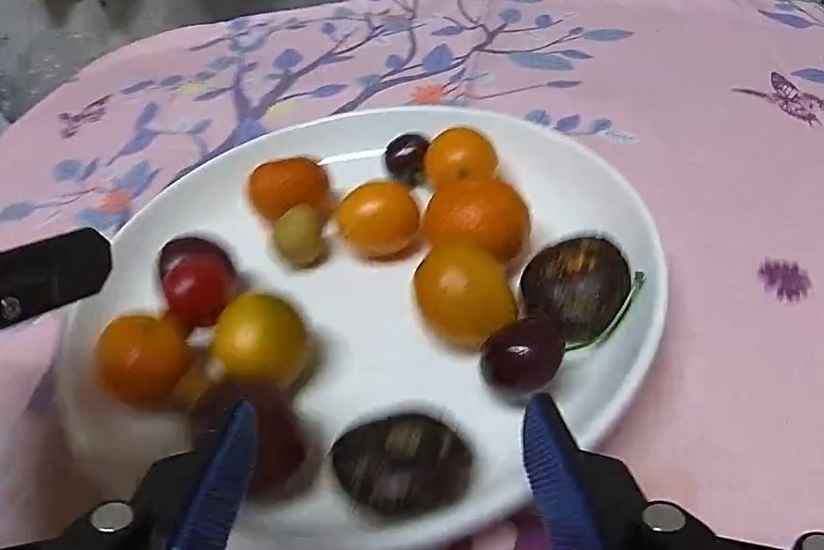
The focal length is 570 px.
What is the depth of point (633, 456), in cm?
17.3
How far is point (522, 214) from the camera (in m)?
0.23
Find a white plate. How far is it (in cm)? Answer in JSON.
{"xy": [385, 365], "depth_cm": 22.2}
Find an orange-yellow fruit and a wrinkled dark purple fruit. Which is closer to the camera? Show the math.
Orange-yellow fruit: at (487, 214), depth ≈ 22.7 cm
Wrinkled dark purple fruit: at (518, 360), depth ≈ 18.0 cm
Compare the depths: 18.0 < 22.7
Closer: wrinkled dark purple fruit
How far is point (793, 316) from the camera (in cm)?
19.5
